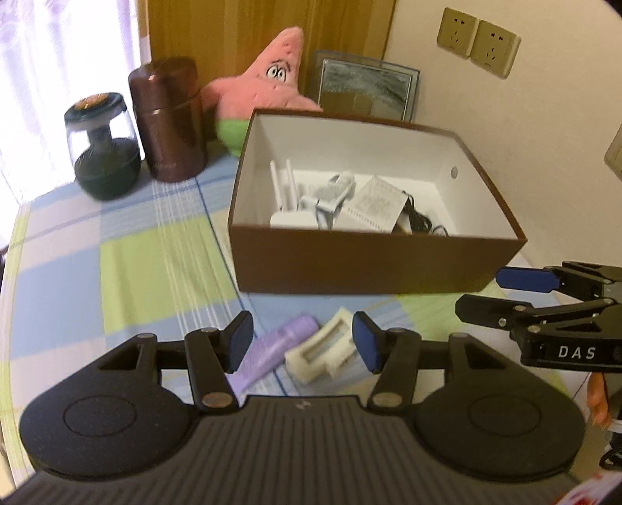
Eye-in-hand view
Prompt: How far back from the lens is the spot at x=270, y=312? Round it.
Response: 32 centimetres

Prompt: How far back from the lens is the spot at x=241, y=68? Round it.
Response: 45 centimetres

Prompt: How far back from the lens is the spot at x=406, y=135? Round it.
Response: 43 centimetres

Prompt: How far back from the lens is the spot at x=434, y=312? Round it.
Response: 34 centimetres

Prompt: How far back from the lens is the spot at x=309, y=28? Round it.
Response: 44 centimetres

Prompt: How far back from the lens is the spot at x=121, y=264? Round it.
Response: 33 centimetres

